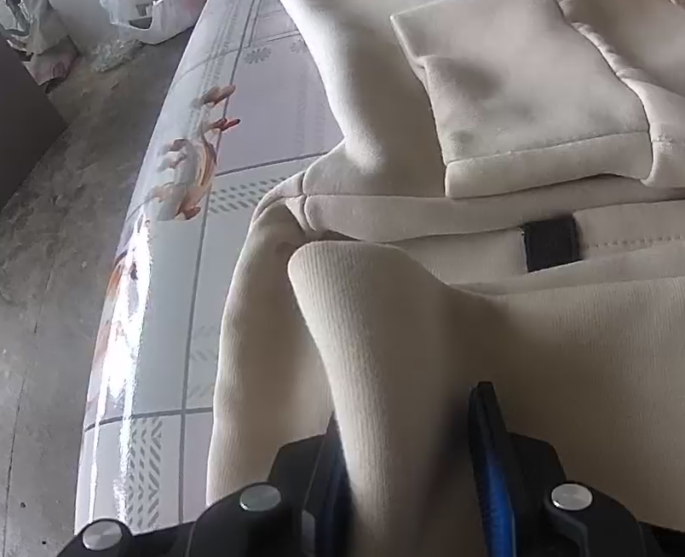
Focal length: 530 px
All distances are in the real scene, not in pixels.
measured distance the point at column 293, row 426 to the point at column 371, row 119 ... 0.09 metres
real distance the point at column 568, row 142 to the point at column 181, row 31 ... 1.41 metres
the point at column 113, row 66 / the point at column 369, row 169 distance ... 1.47 metres
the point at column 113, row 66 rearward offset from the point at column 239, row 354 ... 1.18 metres
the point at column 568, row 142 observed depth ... 0.13 metres
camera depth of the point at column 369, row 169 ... 0.15 metres
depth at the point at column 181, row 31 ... 1.28 metres
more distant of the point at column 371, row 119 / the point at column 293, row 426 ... the point at column 371, row 119
